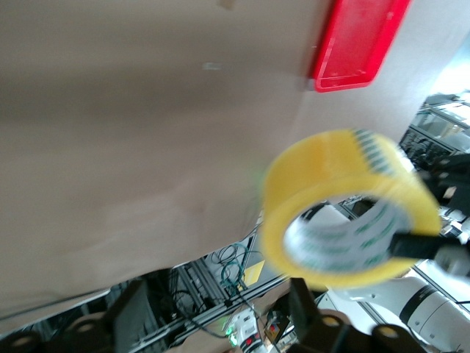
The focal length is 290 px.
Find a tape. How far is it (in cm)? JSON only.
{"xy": [341, 163], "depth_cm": 26.3}
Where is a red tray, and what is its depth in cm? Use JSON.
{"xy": [363, 26], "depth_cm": 71.5}
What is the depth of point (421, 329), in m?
0.59
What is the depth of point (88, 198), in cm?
57.6
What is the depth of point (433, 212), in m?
0.27
